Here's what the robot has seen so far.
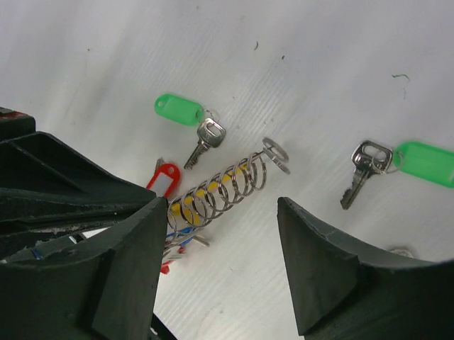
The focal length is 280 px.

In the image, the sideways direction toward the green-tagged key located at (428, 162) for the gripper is right.
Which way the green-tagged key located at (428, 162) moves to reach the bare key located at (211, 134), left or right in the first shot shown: left.
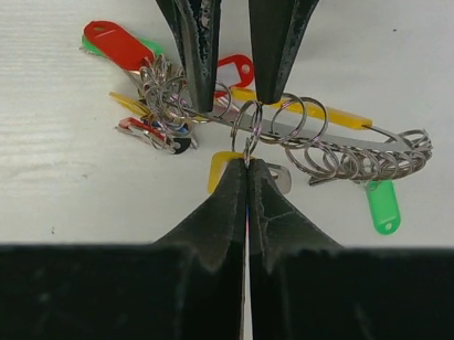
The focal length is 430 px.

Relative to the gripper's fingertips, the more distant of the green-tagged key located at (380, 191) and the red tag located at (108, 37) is the green-tagged key.
